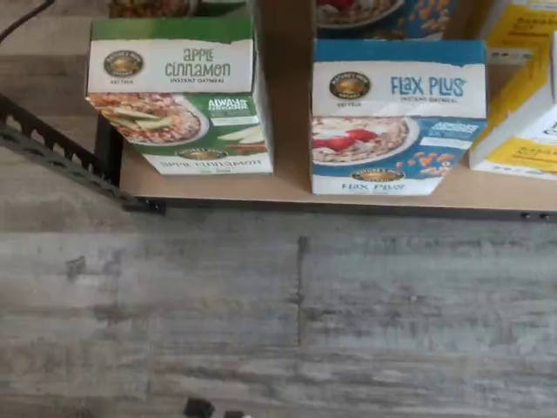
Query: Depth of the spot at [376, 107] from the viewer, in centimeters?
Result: Approx. 37.2cm
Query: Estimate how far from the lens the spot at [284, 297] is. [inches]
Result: Approx. 25.0in
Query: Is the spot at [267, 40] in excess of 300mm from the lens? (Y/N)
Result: Y
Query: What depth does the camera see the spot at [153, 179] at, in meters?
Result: Approx. 0.585m
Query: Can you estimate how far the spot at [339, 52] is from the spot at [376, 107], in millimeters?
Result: Approx. 50mm
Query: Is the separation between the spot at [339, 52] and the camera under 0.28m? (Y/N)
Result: N
